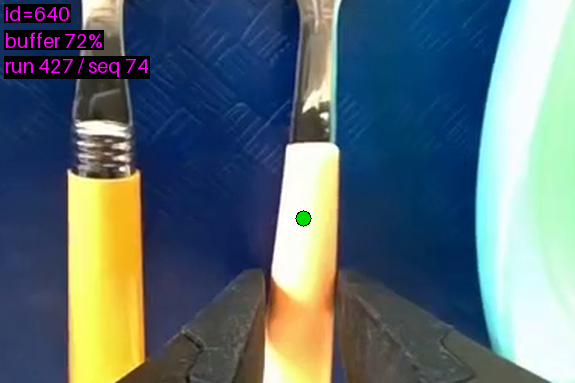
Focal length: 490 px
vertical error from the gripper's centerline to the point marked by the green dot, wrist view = 1.6 centimeters up
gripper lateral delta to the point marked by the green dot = 0.1 centimeters left
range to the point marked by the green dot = 10.5 centimeters
